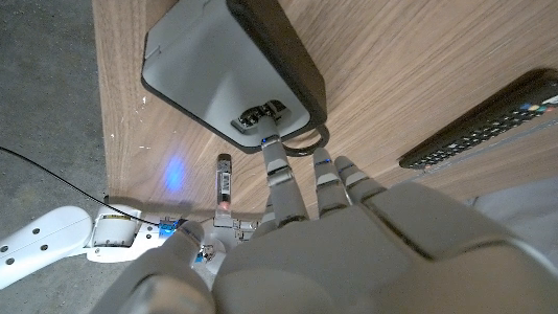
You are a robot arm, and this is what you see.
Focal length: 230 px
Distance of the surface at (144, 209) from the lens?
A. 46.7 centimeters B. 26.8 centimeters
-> A
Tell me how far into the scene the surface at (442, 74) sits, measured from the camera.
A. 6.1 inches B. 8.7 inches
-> B
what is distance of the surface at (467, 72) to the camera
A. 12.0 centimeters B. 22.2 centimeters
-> B
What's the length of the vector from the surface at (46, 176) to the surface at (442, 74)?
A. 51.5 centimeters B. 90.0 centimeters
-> B
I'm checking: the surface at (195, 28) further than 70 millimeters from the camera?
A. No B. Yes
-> B
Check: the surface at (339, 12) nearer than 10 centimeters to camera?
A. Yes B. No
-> B
